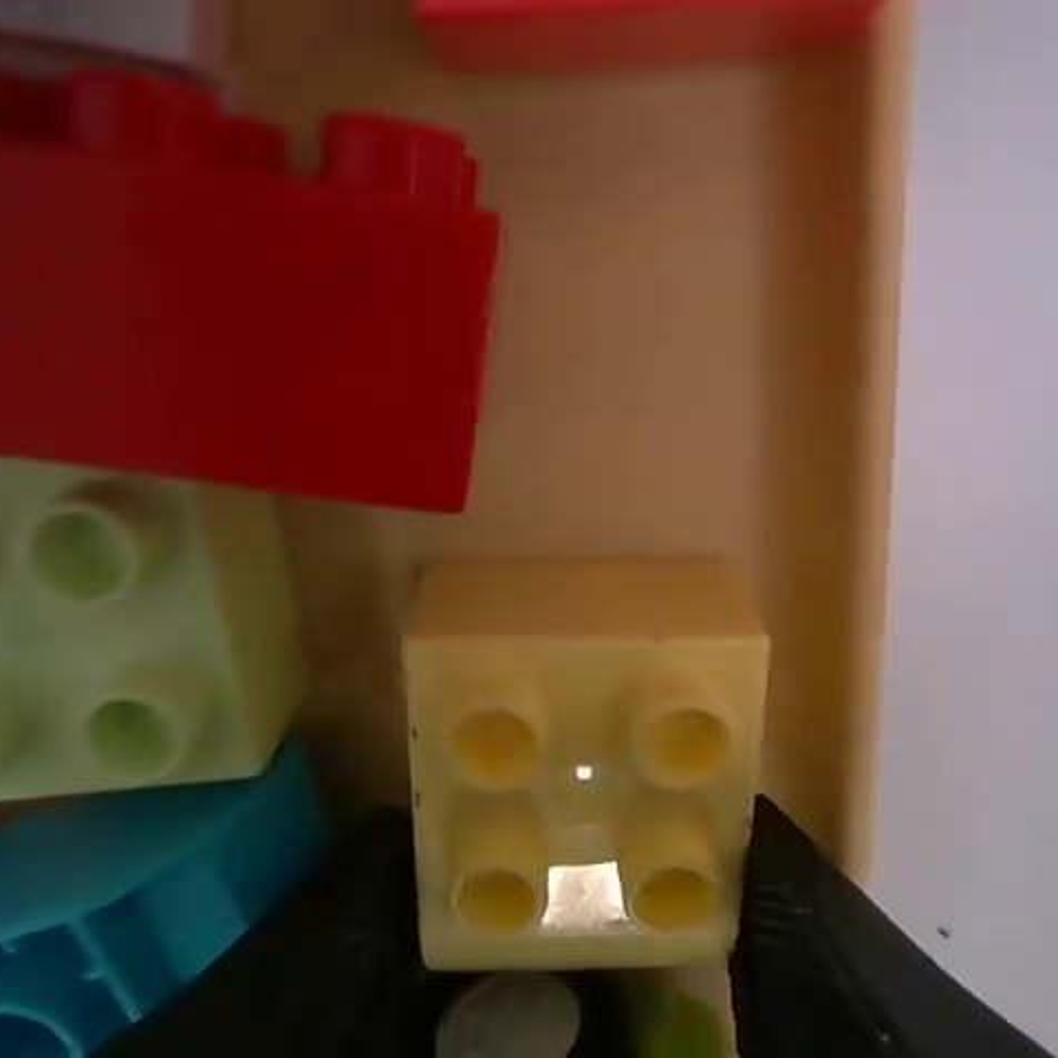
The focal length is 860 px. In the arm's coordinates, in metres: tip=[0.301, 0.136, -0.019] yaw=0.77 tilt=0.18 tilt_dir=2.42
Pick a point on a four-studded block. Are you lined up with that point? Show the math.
Four-studded block: at (589, 803)
Going straight down, the gripper lands at: (572, 849)
Offset right in the picture ≈ 0.002 m
Offset up in the picture ≈ 0.013 m
Picture right, in the arm's axes = (cos(yaw), sin(yaw)) = (cos(0.77), sin(0.77)) = (0.718, 0.696)
Picture up, in the arm's axes = (-sin(yaw), cos(yaw)) = (-0.696, 0.718)
Move = offset right * picture right + offset up * picture up = 0.002 * (0.718, 0.696) + 0.013 * (-0.696, 0.718) = (-0.008, 0.011) m
New position = tip + move = (0.301, 0.136) + (-0.008, 0.011) = (0.293, 0.147) m
Distance to move = sqrt((-0.008)^2 + 0.011^2) = 0.014 m
Lined up (within 0.02 m)? 0.014 < 0.02, so yes
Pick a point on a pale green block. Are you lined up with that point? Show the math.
Pale green block: at (65, 622)
Going straight down, the gripper lands at: (572, 849)
Offset right in the picture ≈ -0.042 m
Offset up in the picture ≈ 0.033 m
Picture right, in the arm's axes = (cos(yaw), sin(yaw)) = (cos(0.77), sin(0.77)) = (0.718, 0.696)
Picture up, in the arm's axes = (-sin(yaw), cos(yaw)) = (-0.696, 0.718)
Move = offset right * picture right + offset up * picture up = -0.042 * (0.718, 0.696) + 0.033 * (-0.696, 0.718) = (-0.053, -0.006) m
New position = tip + move = (0.301, 0.136) + (-0.053, -0.006) = (0.248, 0.130) m
Distance to move = sqrt((-0.053)^2 + (-0.006)^2) = 0.053 m
Lined up (within 0.02 m)? 0.053 >= 0.02, so no
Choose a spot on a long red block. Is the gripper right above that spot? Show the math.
Long red block: at (177, 320)
Going straight down, the gripper lands at: (572, 849)
Offset right in the picture ≈ -0.024 m
Offset up in the picture ≈ 0.057 m
Picture right, in the arm's axes = (cos(yaw), sin(yaw)) = (cos(0.77), sin(0.77)) = (0.718, 0.696)
Picture up, in the arm's axes = (-sin(yaw), cos(yaw)) = (-0.696, 0.718)
Move = offset right * picture right + offset up * picture up = -0.024 * (0.718, 0.696) + 0.057 * (-0.696, 0.718) = (-0.057, 0.024) m
New position = tip + move = (0.301, 0.136) + (-0.057, 0.024) = (0.244, 0.160) m
Distance to move = sqrt((-0.057)^2 + 0.024^2) = 0.062 m
Lined up (within 0.02 m)? 0.062 >= 0.02, so no
